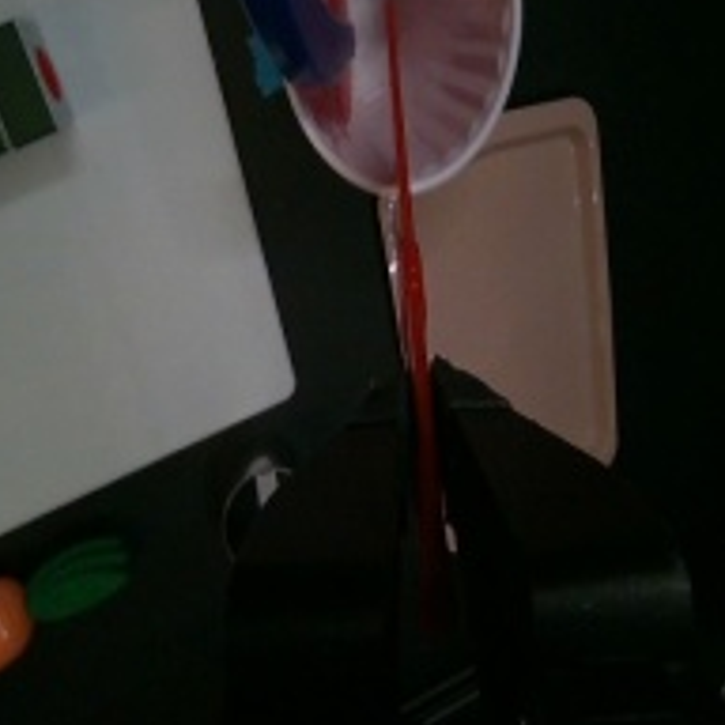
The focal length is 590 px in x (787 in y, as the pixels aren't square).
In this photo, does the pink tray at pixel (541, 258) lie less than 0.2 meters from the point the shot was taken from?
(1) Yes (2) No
(2) No
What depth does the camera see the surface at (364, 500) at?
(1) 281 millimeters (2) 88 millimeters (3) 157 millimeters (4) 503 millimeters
(2) 88 millimeters
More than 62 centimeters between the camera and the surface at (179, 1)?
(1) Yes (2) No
(2) No
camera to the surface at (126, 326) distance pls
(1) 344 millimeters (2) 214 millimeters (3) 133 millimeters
(1) 344 millimeters
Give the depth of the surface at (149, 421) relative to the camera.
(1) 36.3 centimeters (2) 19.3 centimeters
(1) 36.3 centimeters
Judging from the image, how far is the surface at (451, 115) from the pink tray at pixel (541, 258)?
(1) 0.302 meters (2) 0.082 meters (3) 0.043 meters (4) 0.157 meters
(4) 0.157 meters
